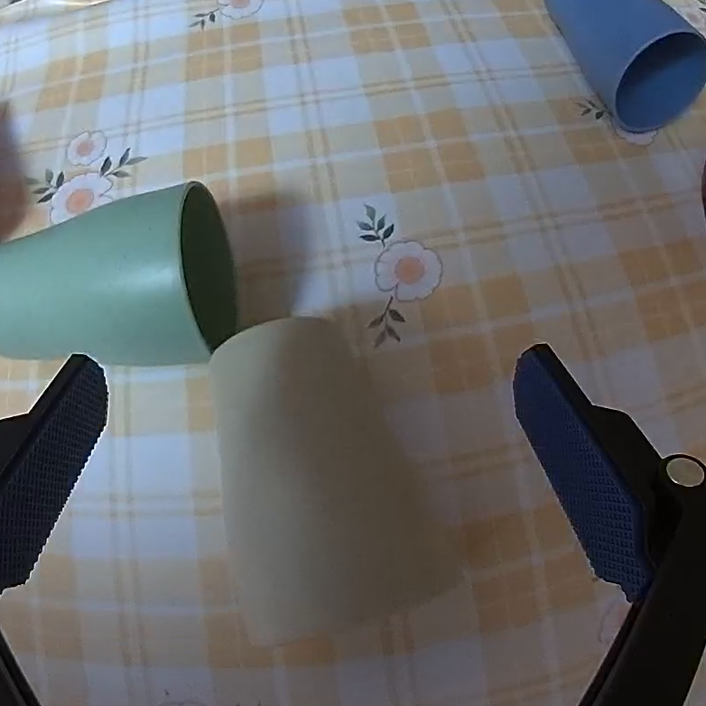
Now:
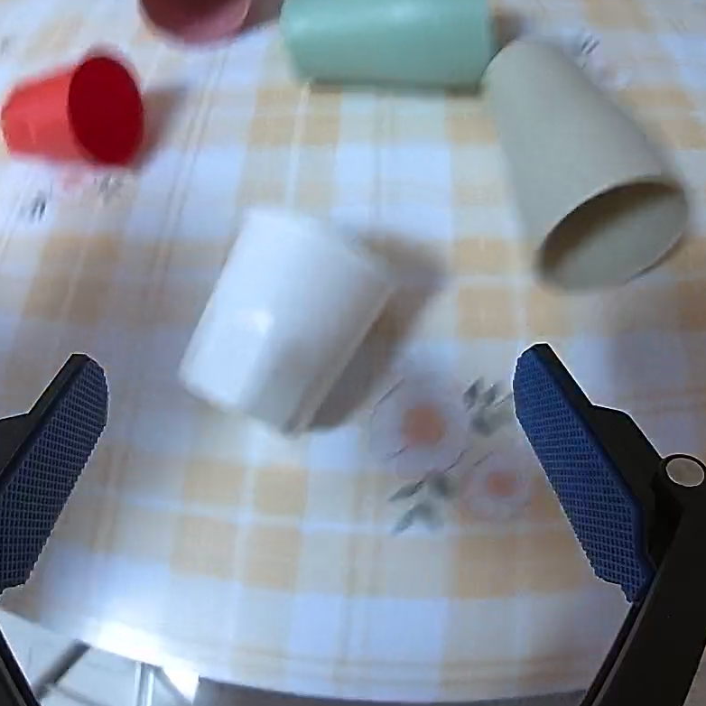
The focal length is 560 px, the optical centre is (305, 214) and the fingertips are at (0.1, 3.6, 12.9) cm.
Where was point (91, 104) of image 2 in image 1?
out of view
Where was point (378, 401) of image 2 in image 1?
out of view
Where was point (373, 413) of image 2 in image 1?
out of view
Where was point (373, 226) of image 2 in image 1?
[114, 554]
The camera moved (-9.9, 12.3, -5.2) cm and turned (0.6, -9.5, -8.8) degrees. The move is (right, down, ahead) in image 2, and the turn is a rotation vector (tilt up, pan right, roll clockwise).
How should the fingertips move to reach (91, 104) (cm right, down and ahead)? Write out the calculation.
In image 1: out of view, so can't triangulate
Estimated depth ~ 28.1 cm
Right of the camera ~ -11.5 cm
Down from the camera ~ -5.9 cm
From the fingertips = (right, down, depth) - fingertips = (-11.5, -5.9, 28.1) - (0.1, 3.6, 12.9) = (-11.6, -9.5, 15.2) cm
Between the fingers? no
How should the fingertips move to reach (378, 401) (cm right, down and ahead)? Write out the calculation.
In image 1: out of view, so can't triangulate
Estimated depth ~ 21.0 cm
Right of the camera ~ 2.9 cm
Down from the camera ~ 7.3 cm
From the fingertips = (right, down, depth) - fingertips = (2.9, 7.3, 21.0) - (0.1, 3.6, 12.9) = (2.8, 3.7, 8.1) cm
Between the fingers? no
